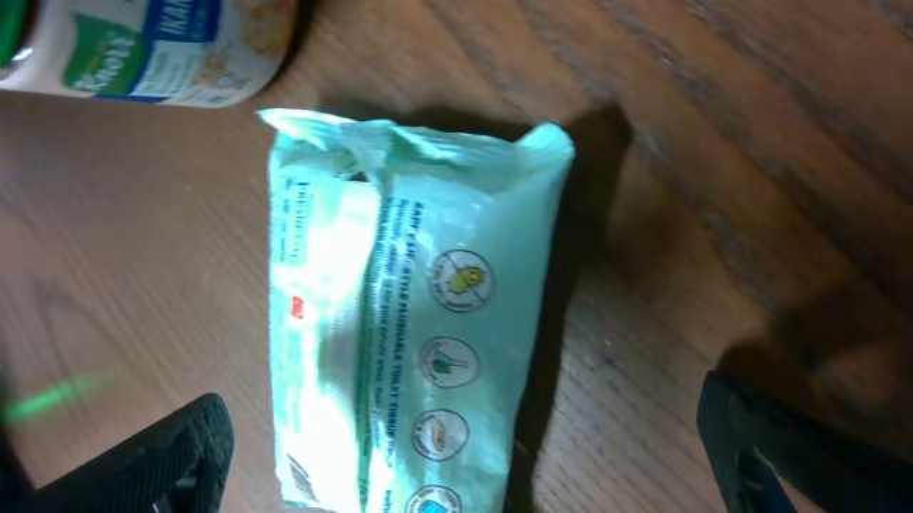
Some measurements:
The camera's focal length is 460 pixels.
[request] Would pushing the bottle at (169, 52) to the right, as seen from the camera, move it toward the crinkled white pouch?
[reply] yes
[request] If a left-to-right scan line sweeps across the photo, does it pass the gripper after or before the bottle at (169, 52)?
[reply] after
